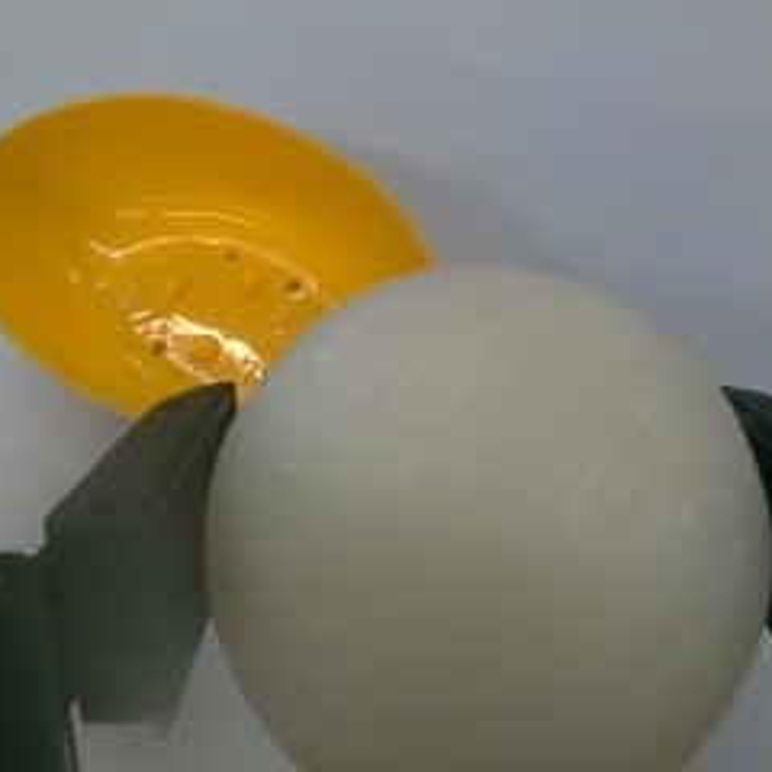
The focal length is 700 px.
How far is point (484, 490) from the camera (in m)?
0.07
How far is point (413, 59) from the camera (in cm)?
23.6
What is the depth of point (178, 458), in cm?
7.8
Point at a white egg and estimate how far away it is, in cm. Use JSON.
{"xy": [490, 529], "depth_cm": 7.0}
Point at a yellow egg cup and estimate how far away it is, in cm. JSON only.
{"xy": [168, 229], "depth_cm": 18.9}
